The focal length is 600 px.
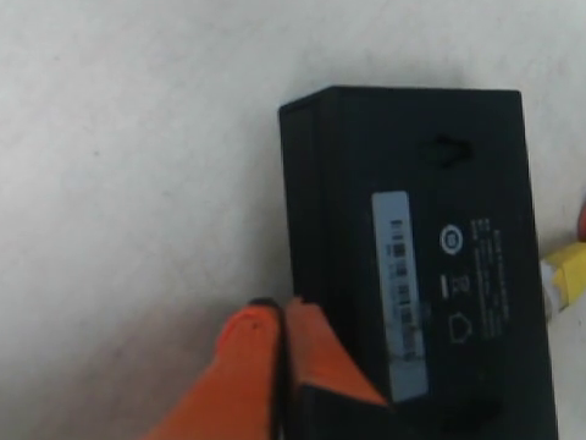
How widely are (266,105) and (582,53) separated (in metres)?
0.114

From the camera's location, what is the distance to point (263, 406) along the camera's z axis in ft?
0.265

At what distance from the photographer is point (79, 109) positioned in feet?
0.372

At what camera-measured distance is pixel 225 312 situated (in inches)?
4.99

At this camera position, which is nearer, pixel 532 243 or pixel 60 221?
pixel 60 221

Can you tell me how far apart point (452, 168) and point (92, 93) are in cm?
7.3

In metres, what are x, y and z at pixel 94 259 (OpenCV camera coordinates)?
(-0.038, 0.007, 0.114)

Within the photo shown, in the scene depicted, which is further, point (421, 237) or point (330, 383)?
point (421, 237)

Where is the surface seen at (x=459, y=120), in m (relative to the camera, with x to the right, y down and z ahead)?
(0.034, -0.021, 0.124)

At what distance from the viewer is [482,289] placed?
0.409ft

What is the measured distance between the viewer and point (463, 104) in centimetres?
12.5

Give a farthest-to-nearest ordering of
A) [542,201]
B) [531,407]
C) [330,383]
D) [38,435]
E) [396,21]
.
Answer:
[542,201] → [396,21] → [531,407] → [38,435] → [330,383]

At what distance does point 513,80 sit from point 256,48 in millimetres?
82

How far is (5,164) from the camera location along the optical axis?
0.107 m

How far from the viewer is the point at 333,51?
14.3cm

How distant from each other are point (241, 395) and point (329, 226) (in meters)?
0.042

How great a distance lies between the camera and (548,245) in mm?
176

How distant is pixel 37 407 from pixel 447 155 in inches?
3.55

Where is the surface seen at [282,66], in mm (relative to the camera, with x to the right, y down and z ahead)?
(-2, -35, 136)

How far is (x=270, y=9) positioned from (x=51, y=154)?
5.9cm

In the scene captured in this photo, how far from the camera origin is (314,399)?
8.3 centimetres

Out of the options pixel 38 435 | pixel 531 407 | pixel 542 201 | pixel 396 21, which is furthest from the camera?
pixel 542 201
